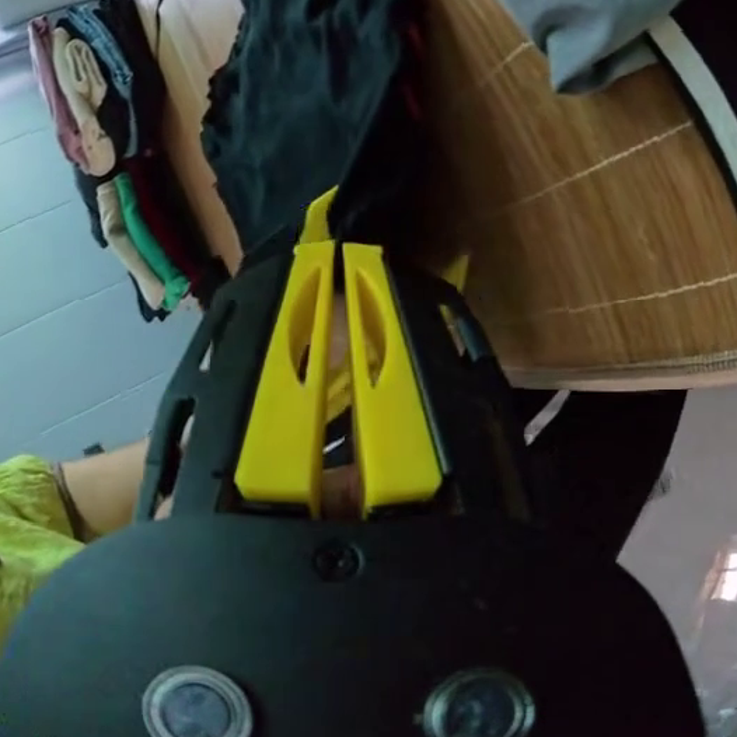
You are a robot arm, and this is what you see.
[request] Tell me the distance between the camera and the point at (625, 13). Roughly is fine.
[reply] 74 mm
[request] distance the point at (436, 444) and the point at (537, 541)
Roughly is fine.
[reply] 25 mm
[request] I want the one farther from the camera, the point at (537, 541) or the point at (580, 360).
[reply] the point at (580, 360)
